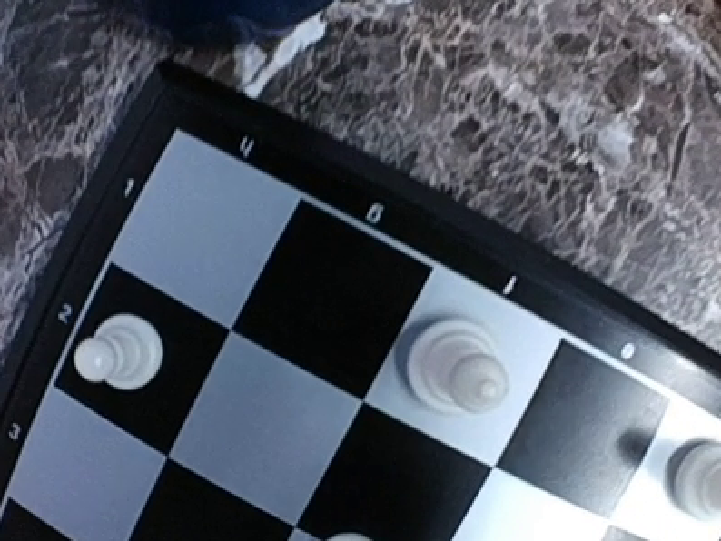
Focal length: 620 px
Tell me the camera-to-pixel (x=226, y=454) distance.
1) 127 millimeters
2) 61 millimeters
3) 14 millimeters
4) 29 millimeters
1)

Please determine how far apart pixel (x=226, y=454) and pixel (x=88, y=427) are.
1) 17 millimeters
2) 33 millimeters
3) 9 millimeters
2)

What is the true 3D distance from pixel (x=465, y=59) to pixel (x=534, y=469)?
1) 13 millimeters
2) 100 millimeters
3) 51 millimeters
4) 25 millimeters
2)

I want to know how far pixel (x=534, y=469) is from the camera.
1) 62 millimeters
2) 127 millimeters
2)

